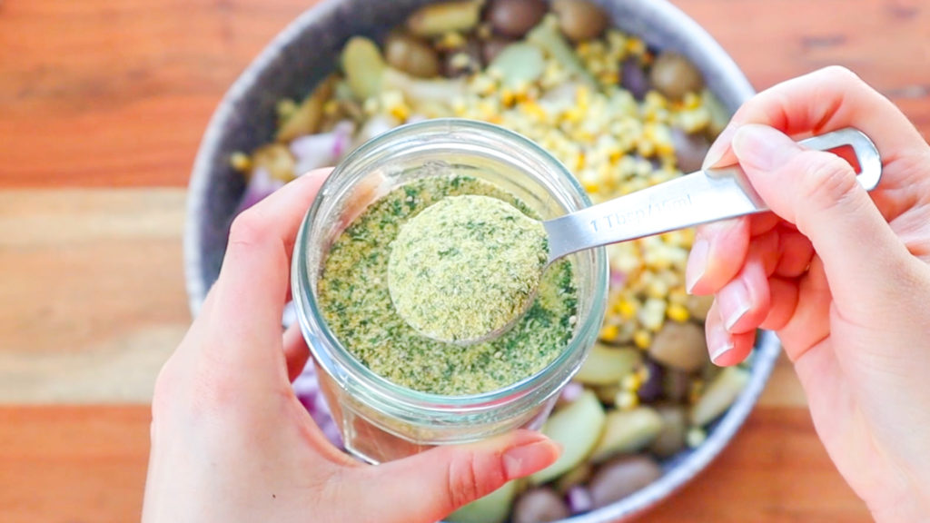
For my lab report, what is the width of the jar rim located at (x=352, y=361)?
[A] 0.075 m
[B] 0.016 m
[C] 0.035 m
[D] 0.007 m
[A]

Can you estimate how long the metal measuring spoon located at (x=657, y=217) is?
[A] 0.027 m
[B] 0.058 m
[C] 0.122 m
[D] 0.259 m
[C]

To pick up the glass jar, how wide is it across?
[A] 0.080 m
[B] 0.225 m
[C] 0.134 m
[D] 0.377 m
[A]

what is distance of the glass jar to the camera
[A] 0.320 m
[B] 0.481 m
[A]

Work out how far the metal measuring spoon located at (x=657, y=217) is from the glass jar located at (x=380, y=399).
[A] 0.081 m
[B] 0.033 m
[C] 0.021 m
[D] 0.052 m
[A]

